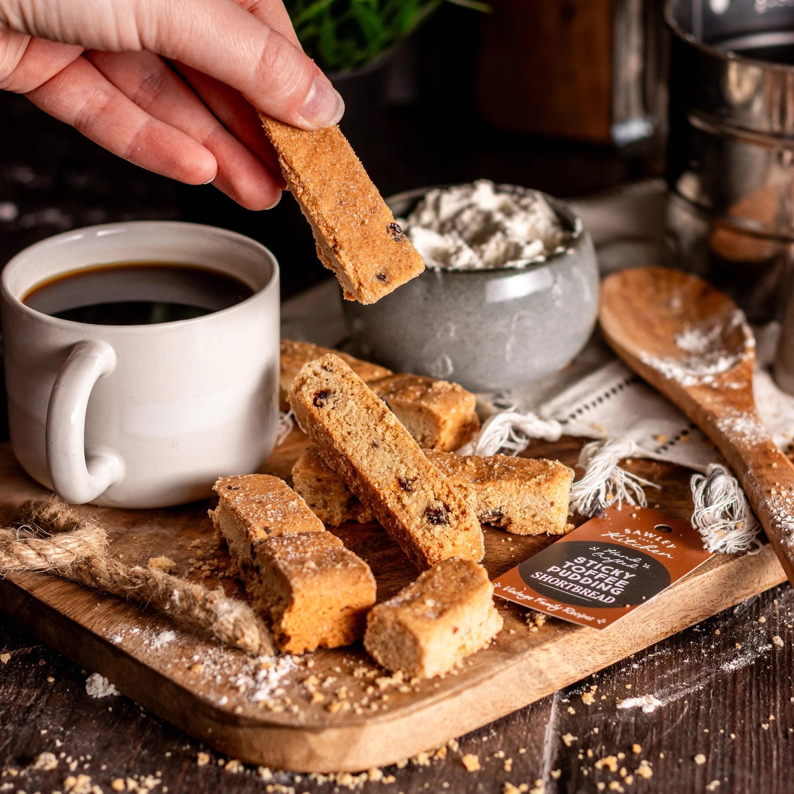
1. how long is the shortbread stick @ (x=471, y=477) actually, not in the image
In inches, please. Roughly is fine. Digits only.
4
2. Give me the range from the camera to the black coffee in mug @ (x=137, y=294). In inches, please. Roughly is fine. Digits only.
19
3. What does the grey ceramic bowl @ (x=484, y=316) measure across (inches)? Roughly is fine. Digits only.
4
